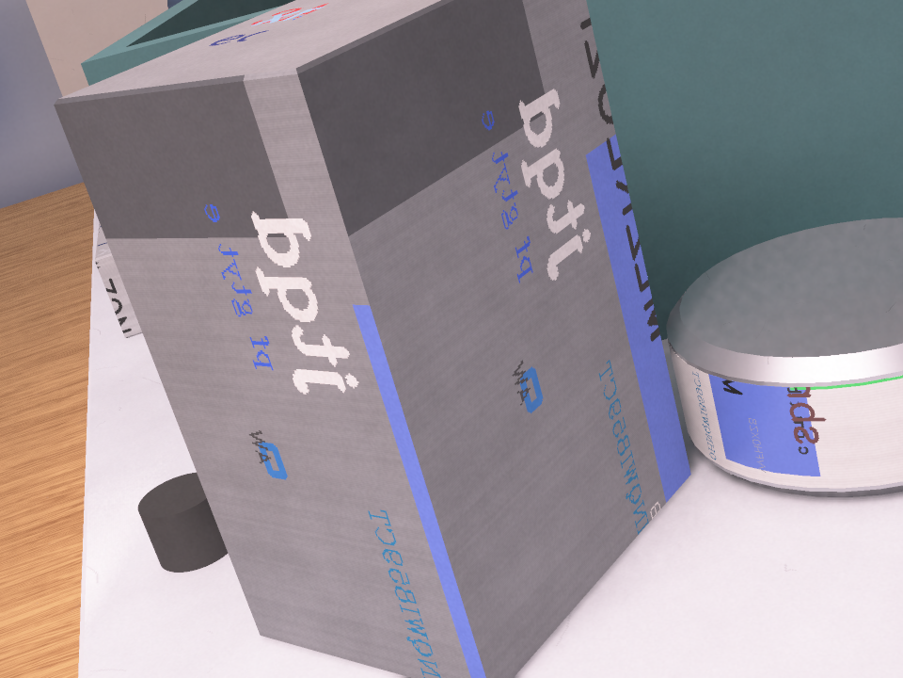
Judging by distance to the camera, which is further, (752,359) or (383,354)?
(752,359)

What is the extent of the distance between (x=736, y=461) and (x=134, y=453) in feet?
0.666

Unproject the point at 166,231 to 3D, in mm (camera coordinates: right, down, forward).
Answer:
(-54, -20, 245)

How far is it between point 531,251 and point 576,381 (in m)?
0.031

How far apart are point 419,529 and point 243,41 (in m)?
0.100

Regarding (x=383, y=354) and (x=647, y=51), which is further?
(x=647, y=51)

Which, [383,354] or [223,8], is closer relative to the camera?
[383,354]

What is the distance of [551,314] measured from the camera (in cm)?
26.2

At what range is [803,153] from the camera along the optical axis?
358 mm

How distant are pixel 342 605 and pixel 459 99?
107 millimetres

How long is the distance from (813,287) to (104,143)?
16.4 cm

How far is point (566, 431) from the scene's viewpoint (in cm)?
26.8

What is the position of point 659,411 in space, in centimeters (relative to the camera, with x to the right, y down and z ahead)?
(4.8, 1.7, 29.7)

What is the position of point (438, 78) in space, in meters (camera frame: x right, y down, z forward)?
(-0.002, -0.047, 0.231)

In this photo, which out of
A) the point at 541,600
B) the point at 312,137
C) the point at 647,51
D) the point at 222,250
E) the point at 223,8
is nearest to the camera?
the point at 312,137

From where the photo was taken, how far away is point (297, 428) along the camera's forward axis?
0.818 ft

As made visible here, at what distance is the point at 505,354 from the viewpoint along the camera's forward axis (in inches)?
9.86

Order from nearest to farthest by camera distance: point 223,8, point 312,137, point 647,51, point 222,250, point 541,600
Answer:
point 312,137
point 222,250
point 541,600
point 647,51
point 223,8

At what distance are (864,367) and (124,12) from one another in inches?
30.59

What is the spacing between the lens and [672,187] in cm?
36.5

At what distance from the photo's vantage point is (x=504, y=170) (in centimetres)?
24.8

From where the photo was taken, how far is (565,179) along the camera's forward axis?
0.263 m

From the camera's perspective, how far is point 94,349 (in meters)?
0.516
